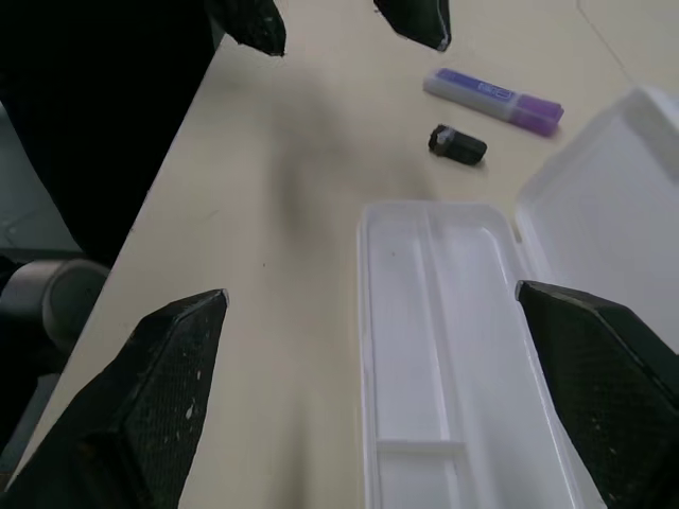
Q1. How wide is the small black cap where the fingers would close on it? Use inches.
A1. Roughly 0.7 inches.

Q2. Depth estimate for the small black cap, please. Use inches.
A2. Roughly 11.3 inches.

